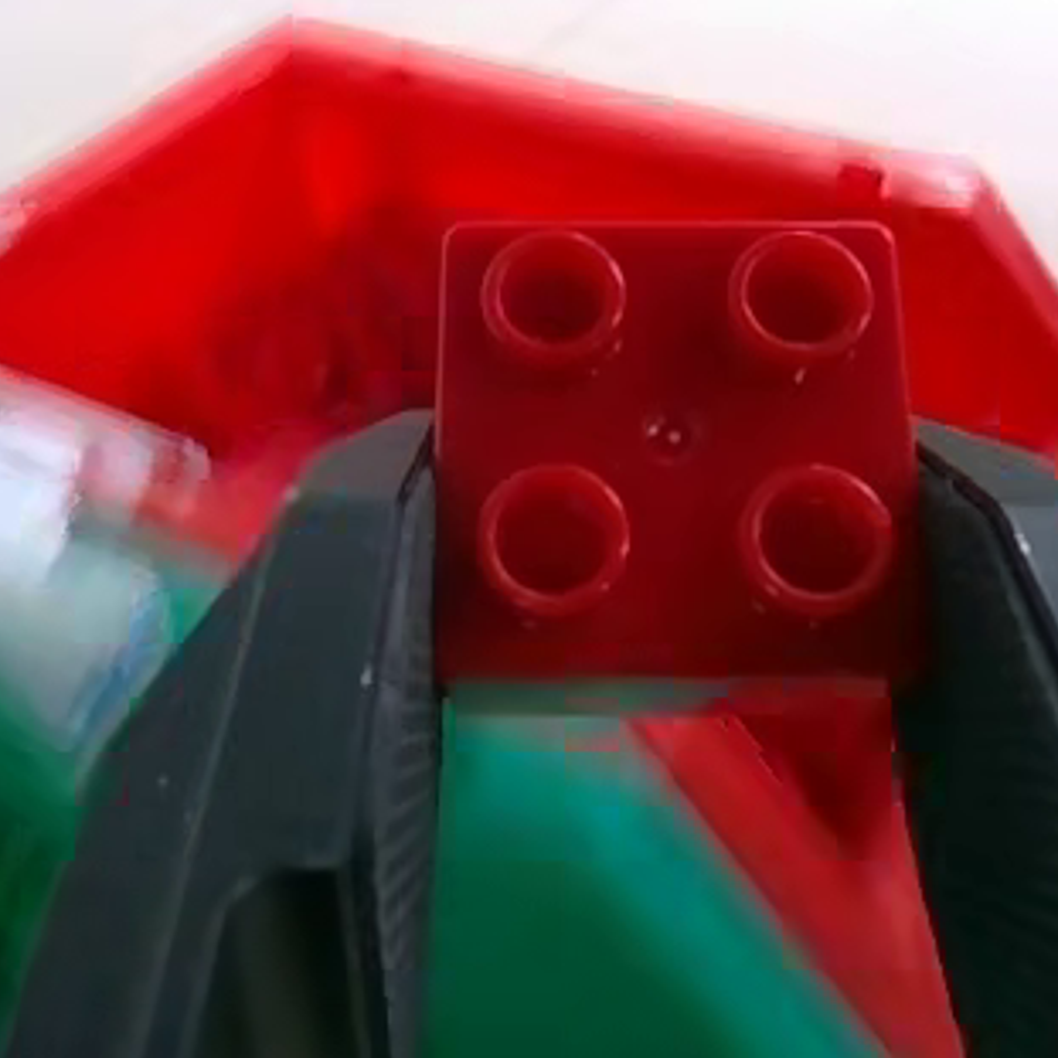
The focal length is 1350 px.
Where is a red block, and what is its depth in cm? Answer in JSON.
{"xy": [675, 430], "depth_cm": 9.2}
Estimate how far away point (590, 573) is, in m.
0.088
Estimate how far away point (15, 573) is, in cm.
16.3
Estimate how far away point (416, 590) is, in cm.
8.0
